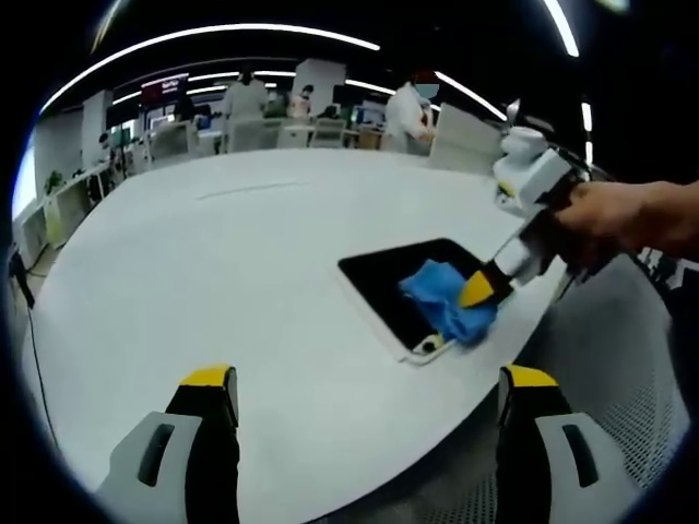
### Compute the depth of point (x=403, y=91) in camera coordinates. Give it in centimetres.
Approximately 140.9 centimetres.

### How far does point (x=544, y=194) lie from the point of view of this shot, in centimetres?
Approximately 14.6 centimetres.

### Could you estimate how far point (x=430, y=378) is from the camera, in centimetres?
Approximately 18.5 centimetres.

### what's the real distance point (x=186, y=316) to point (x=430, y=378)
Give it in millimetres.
Approximately 252 millimetres.

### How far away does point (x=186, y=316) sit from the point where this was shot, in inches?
Approximately 7.4 inches.

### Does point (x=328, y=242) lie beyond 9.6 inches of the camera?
Yes.

